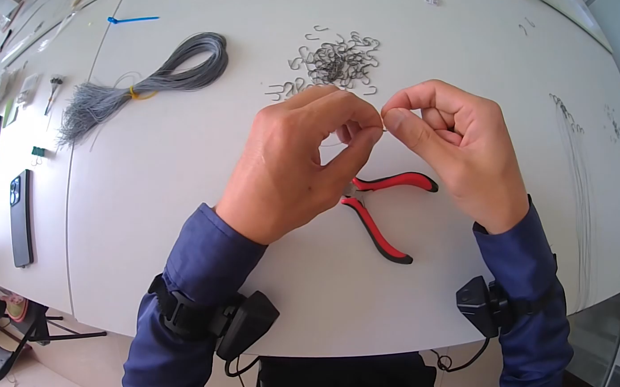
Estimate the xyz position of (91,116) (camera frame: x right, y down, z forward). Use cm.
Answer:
(-28.9, -11.7, 27.0)

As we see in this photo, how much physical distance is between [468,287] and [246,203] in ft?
0.65

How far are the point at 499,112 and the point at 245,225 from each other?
0.19 m

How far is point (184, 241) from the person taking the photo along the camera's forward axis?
18.6 cm

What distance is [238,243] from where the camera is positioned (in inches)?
6.86

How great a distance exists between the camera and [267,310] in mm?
203

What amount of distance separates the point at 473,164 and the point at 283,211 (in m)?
0.12

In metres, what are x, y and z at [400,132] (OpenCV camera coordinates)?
(0.062, -0.043, 0.178)

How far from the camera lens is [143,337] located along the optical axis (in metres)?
0.18

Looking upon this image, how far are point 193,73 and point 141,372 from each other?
308 mm

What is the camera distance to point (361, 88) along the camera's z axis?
0.27 metres

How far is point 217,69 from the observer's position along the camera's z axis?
10.63 inches

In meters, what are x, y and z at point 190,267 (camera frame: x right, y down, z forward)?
(-0.084, 0.050, 0.173)

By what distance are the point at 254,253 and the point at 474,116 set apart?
0.592ft

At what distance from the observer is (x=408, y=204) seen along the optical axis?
0.24 m

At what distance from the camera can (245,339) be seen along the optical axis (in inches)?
7.84

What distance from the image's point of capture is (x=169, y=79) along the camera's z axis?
0.873ft
